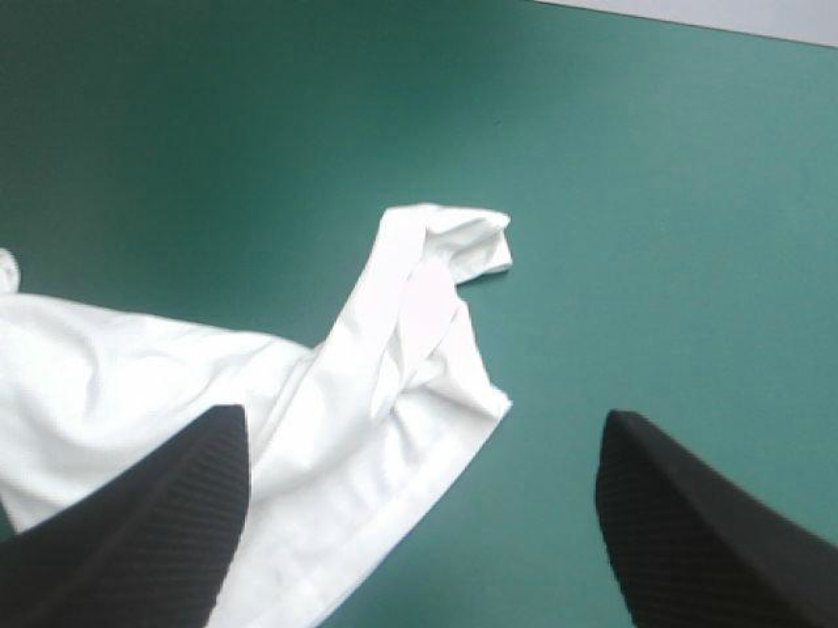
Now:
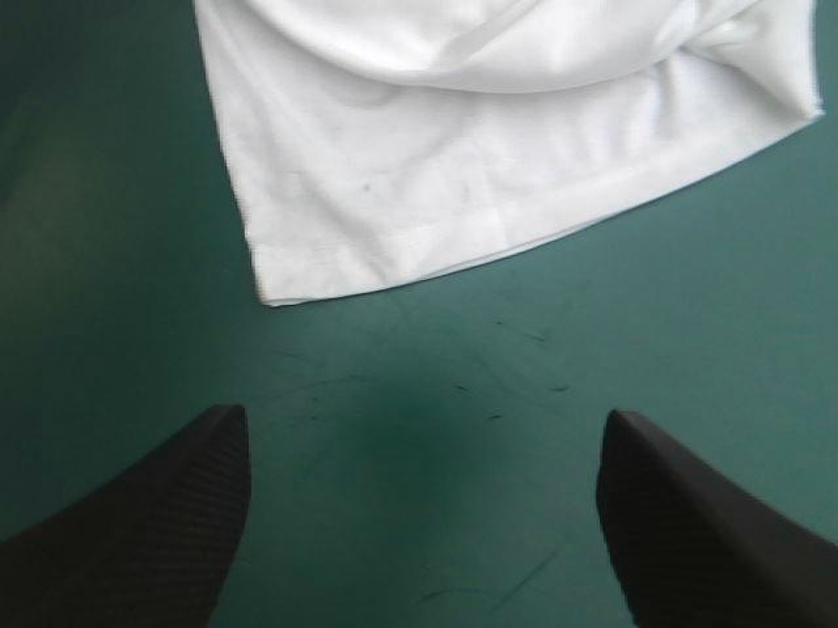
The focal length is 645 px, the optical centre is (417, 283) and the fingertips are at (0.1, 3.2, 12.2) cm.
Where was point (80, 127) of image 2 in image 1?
out of view
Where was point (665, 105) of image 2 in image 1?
[405, 438]
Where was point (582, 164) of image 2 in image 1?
[360, 510]
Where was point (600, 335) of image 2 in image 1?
out of view
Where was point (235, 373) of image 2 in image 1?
out of view
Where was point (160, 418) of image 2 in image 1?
out of view
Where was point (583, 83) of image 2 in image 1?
[333, 461]
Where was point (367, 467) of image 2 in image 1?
out of view
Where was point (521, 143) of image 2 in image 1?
[309, 514]
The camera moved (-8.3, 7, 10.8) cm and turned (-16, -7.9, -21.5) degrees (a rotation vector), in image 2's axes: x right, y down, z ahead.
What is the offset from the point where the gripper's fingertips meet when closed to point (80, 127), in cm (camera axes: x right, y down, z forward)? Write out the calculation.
Match in image 1: out of view, so can't triangulate
Depth ≈ 30.2 cm
Right of the camera ≈ -15.6 cm
Down from the camera ≈ -7.2 cm
From the fingertips = (right, down, depth) - fingertips = (-15.6, -7.2, 30.2) - (0.1, 3.2, 12.2) = (-15.7, -10.4, 18.0) cm
Between the fingers? no
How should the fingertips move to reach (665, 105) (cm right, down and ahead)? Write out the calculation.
Match in image 1: (405, 438)
Lens distortion: small
Without the rotation = (405, 438) rotated by (16, 7.9, 21.5) degrees = (470, 261)
Shift in x = 470 - 665 = -195 px
Pixels from centre = 470 - 417 = 53 px
Depth = (focal length · move right - pixels from centre · move ahead) / shift = (645 · (-8.3) - 53 · 10.8) / (-195) = (-5353.5 - 572.4) / (-195) = -5925.9 / (-195) = 30.4 cm
Right of the camera = (x - centre x) · depth / focal length = (665 - 417) · 30.4 / 645 = 11.7 cm
Down from the camera = (y - centre y) · depth / focal length = (105 - 283) · 30.4 / 645 = -8.4 cm
From the fingertips = (right, down, depth) - fingertips = (11.7, -8.4, 30.4) - (0.1, 3.2, 12.2) = (11.6, -11.6, 18.2) cm
Between the fingers? no
